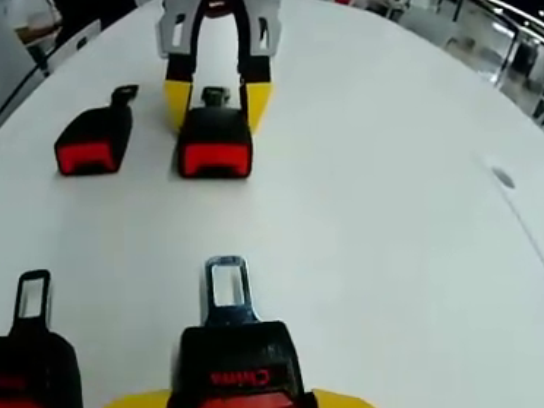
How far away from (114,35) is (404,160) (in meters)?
0.555

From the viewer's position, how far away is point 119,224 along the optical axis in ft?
0.624

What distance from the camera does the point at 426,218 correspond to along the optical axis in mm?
252

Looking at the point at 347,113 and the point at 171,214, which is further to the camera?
the point at 347,113

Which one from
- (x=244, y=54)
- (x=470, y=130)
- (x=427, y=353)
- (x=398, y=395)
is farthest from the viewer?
(x=470, y=130)

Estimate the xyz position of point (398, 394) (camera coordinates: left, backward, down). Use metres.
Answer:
(-0.079, -0.146, 0.107)

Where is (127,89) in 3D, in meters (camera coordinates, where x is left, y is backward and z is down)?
(0.153, -0.300, -0.131)

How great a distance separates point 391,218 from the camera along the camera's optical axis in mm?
242

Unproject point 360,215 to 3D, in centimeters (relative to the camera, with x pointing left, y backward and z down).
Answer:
(-7.0, -23.7, 0.8)

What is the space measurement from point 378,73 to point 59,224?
529 millimetres

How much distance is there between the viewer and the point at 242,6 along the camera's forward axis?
0.221 meters

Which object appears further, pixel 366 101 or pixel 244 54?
pixel 366 101

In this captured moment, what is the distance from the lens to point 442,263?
220 millimetres

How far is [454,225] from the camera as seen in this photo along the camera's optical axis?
255mm

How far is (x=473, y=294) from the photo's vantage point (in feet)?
0.676

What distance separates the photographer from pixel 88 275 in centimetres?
16.0

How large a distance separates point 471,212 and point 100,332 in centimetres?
34.0

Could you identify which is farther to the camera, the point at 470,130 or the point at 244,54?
the point at 470,130

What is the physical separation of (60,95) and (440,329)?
459 mm

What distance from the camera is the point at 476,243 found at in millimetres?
247

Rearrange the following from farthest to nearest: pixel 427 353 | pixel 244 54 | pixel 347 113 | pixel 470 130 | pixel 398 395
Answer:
pixel 470 130 → pixel 347 113 → pixel 244 54 → pixel 427 353 → pixel 398 395

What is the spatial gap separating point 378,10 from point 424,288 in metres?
5.463

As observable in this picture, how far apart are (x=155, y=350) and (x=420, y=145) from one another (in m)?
0.347
